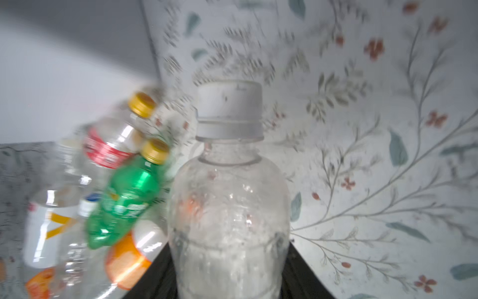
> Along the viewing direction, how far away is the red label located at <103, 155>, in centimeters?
20.7
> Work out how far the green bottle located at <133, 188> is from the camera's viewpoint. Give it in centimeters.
19.9
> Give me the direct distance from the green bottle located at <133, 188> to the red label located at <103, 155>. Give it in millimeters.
56
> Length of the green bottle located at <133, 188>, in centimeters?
15.9
